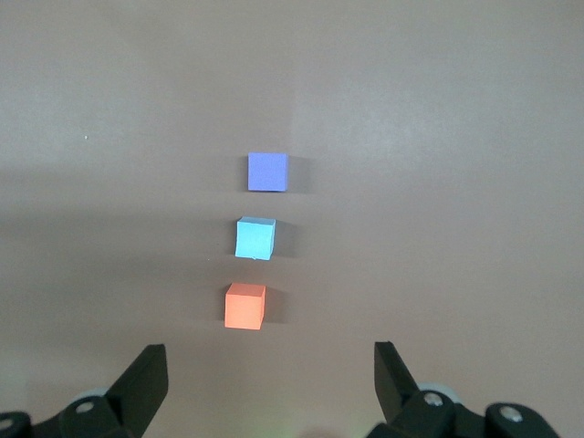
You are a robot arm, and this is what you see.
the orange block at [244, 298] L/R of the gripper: Left
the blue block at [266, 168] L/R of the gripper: Left
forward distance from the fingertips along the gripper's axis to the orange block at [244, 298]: 16.8 inches
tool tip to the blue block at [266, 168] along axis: 16.3 inches
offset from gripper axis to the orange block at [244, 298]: 2.8 inches to the left, 4.9 inches down
